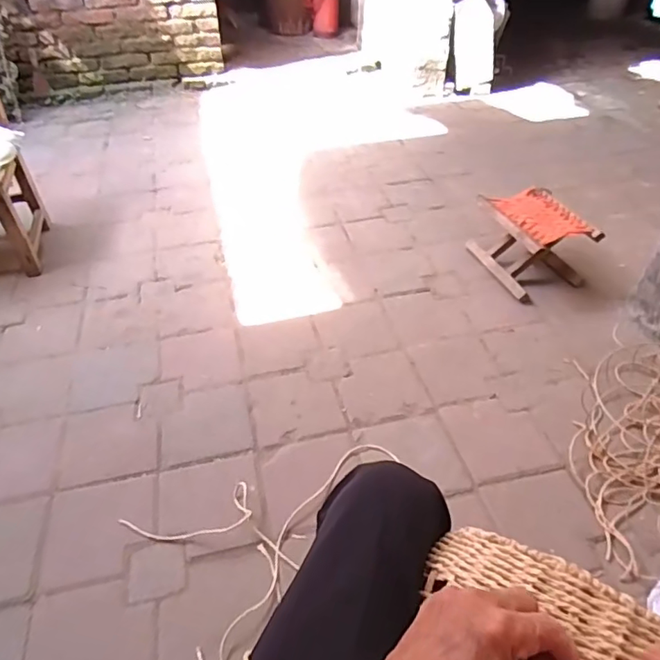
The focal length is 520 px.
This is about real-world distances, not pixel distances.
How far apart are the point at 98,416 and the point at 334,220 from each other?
3.343 feet

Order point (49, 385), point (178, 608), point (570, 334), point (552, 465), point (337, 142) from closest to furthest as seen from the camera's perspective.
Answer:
point (178, 608) < point (552, 465) < point (49, 385) < point (570, 334) < point (337, 142)

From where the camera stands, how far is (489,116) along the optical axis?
8.169ft

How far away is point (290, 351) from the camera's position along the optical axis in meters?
1.31

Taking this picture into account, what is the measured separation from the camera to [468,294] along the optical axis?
1464 mm

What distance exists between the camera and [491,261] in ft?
5.11

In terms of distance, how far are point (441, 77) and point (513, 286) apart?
1653 millimetres

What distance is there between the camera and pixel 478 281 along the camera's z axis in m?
1.50

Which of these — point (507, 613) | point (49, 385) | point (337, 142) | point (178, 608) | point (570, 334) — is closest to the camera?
point (507, 613)

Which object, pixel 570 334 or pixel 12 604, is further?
pixel 570 334

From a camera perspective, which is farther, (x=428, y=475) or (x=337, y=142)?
(x=337, y=142)

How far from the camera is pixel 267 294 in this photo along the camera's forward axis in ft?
4.91

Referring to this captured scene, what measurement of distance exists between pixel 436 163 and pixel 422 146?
184mm

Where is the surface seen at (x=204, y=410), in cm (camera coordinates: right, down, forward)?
(-28.7, 18.4, 117.9)

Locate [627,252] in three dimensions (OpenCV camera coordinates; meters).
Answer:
(0.956, -0.249, 1.663)

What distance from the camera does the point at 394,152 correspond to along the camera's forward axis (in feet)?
7.37

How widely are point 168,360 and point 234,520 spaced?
500mm

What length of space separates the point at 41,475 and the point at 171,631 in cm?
44.9

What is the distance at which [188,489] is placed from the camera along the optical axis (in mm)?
1008

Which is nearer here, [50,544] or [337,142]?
[50,544]

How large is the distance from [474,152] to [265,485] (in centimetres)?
173.3

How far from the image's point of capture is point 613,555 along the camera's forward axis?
939 mm

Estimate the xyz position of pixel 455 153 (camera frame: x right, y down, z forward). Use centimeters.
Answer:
(53.6, -75.1, 219.9)
